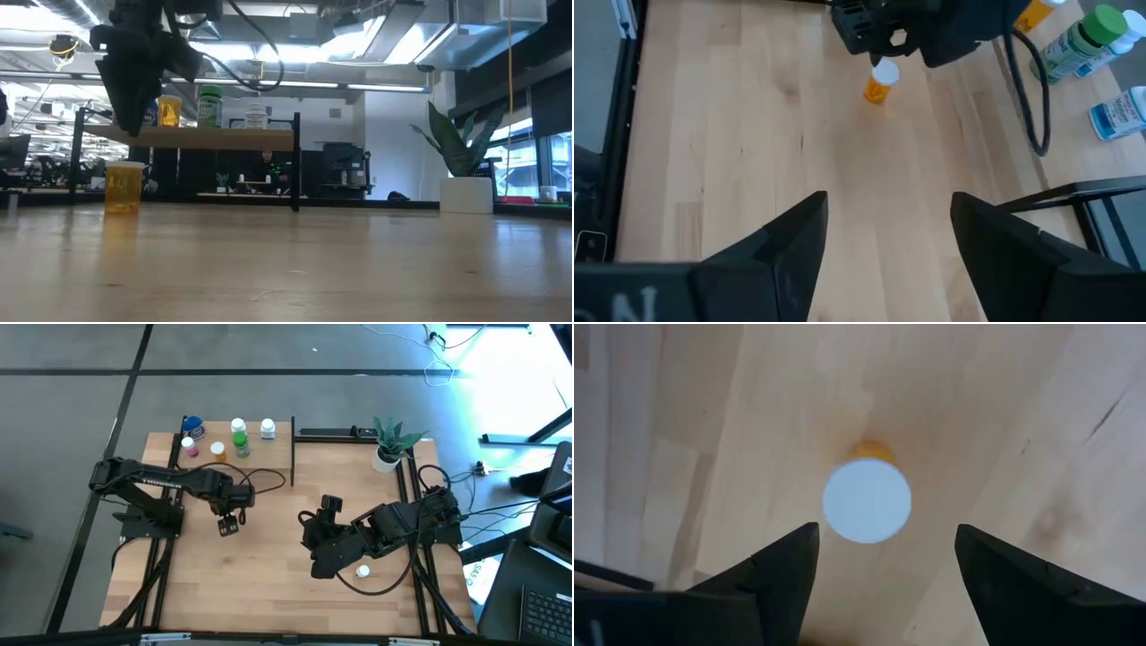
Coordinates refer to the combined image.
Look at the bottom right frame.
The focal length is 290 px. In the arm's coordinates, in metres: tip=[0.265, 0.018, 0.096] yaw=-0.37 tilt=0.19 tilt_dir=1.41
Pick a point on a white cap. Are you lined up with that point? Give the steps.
White cap: at (867, 499)
Where the gripper would land: (885, 513)
Offset right in the image ≈ -0.009 m
Offset up in the image ≈ 0.007 m
Image right, in the arm's axes = (cos(yaw), sin(yaw)) = (cos(-0.37), sin(-0.37)) = (0.932, -0.362)
Image up, in the arm's axes = (-sin(yaw), cos(yaw)) = (0.362, 0.932)
Move = offset right × image right + offset up × image up = -0.009 × (0.932, -0.362) + 0.007 × (0.362, 0.932) = (-0.006, 0.010) m
Target = tip + move = (0.265, 0.018) + (-0.006, 0.010) = (0.259, 0.028) m
Length of the move = √((-0.006)² + 0.010²) = 0.012 m
Lined up (within 0.02 m)? 0.012 < 0.02, so yes
